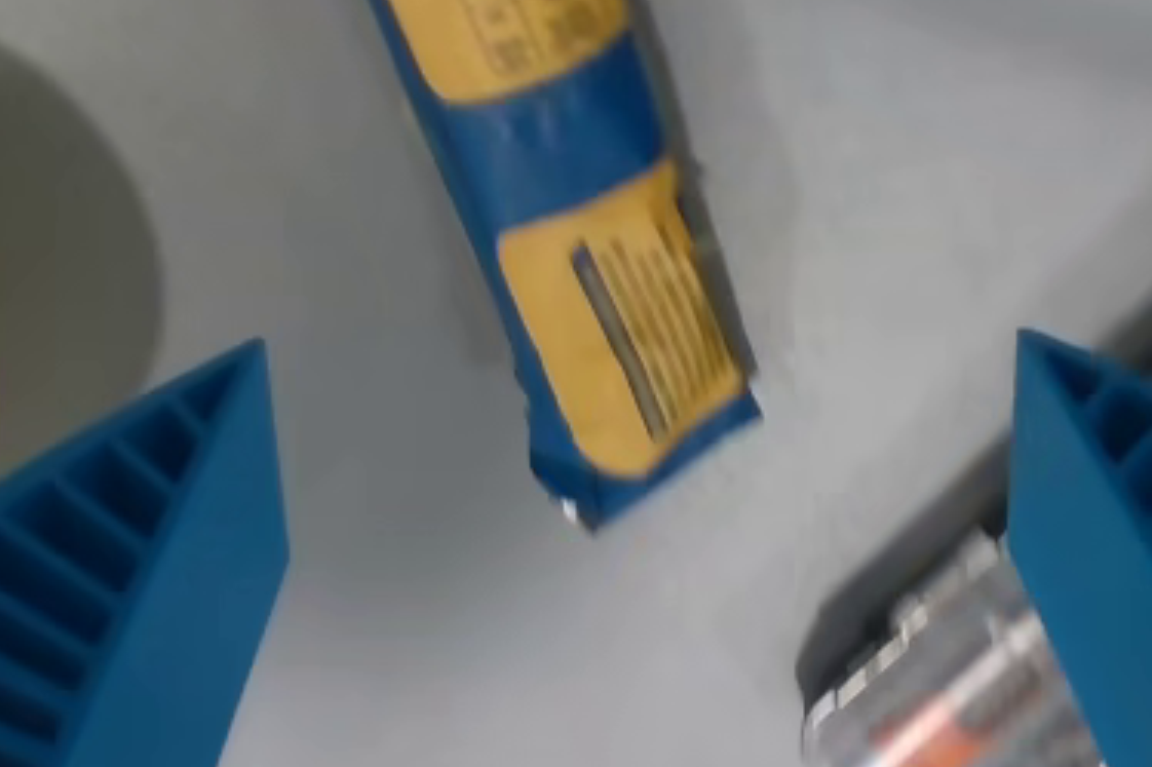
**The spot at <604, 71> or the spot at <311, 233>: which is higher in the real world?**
spot at <604, 71>

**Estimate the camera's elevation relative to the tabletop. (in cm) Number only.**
30.3

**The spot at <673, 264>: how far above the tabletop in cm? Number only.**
2.6

